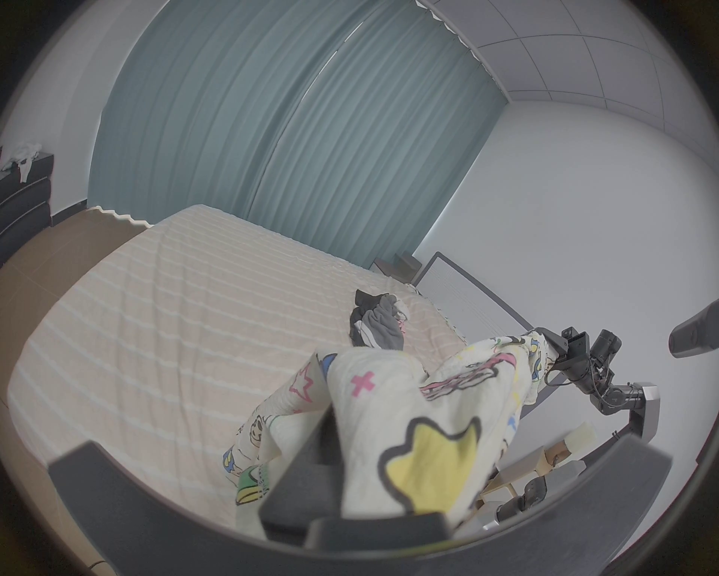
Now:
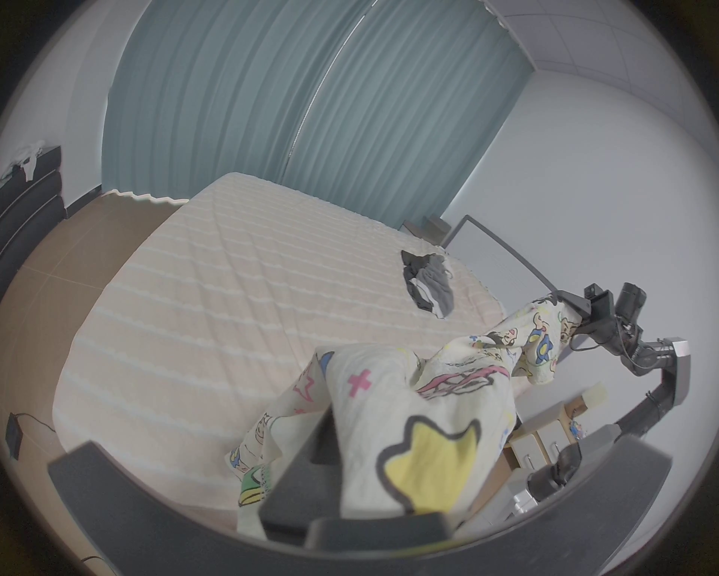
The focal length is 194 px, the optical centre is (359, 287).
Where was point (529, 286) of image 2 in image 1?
[504, 325]
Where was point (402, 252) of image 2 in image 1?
[357, 292]
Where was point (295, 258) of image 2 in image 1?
[222, 296]
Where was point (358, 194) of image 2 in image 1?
[326, 229]
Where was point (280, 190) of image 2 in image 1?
[240, 224]
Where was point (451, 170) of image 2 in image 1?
[422, 206]
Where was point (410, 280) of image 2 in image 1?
[355, 323]
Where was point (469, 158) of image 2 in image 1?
[441, 194]
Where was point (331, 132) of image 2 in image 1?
[298, 168]
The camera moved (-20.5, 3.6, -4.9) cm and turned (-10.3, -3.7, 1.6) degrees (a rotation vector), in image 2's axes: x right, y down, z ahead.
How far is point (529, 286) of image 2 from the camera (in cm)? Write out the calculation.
In image 1: (504, 325)
Lens distortion: too large to triangulate
Estimated depth ≈ 114.5 cm
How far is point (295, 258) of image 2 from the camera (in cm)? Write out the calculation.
In image 1: (222, 296)
Lens distortion: too large to triangulate
Estimated depth ≈ 64.7 cm
